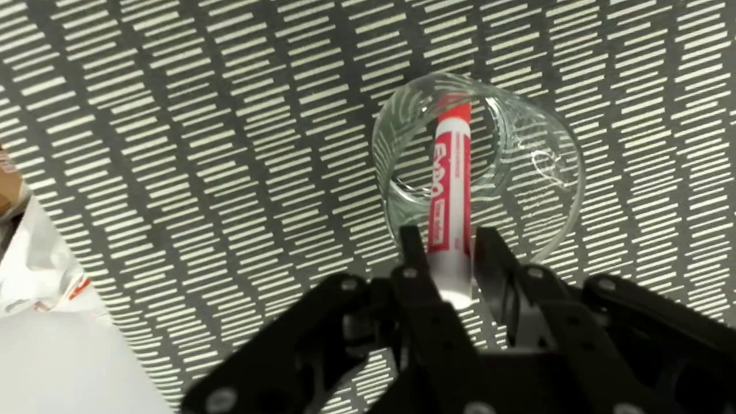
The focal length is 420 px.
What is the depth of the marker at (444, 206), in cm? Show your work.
Actual size ≈ 1.7 cm
Endpoints: (430, 206), (470, 206)
Size in pixels = 470 - 430 = 40 px
Depth = focal length · actual size / size in pixels = 420 · 1.7 / 40 = 17.9 cm
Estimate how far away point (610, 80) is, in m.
0.241
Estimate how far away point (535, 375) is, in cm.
8.9
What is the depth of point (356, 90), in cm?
23.0
